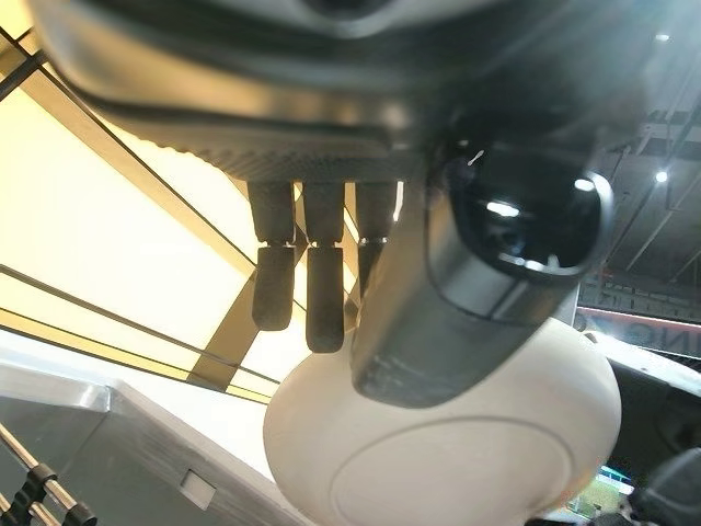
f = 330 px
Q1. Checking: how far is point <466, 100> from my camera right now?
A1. 4.9 centimetres

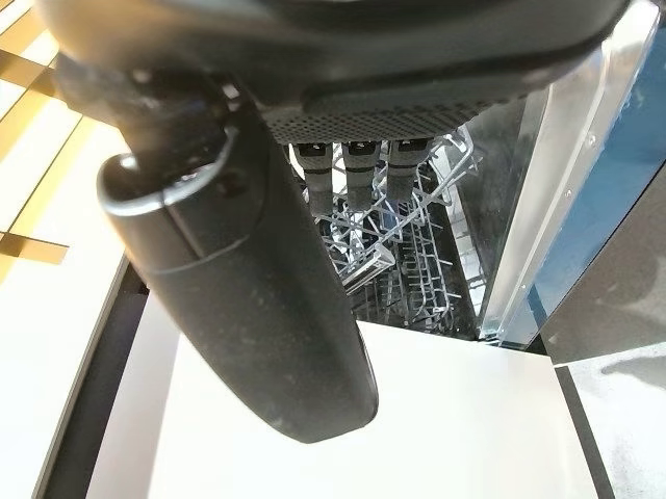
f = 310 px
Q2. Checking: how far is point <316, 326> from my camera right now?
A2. 6.7 centimetres

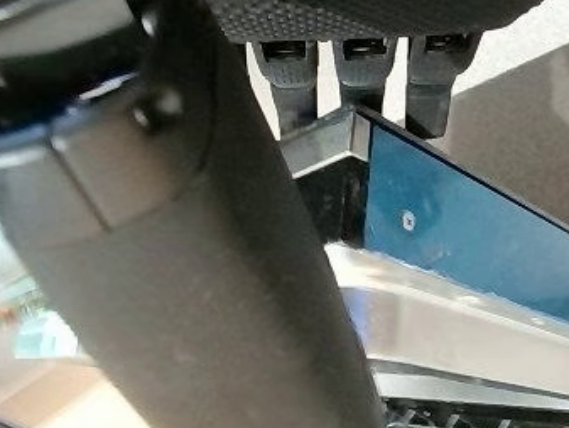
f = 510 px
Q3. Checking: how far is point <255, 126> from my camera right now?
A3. 6.6 centimetres

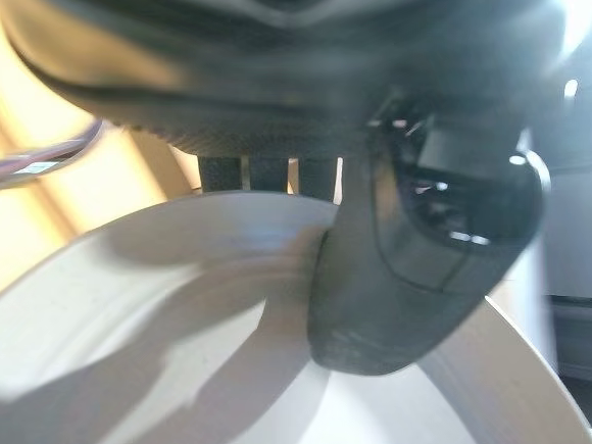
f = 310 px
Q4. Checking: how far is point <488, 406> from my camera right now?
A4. 9.8 centimetres

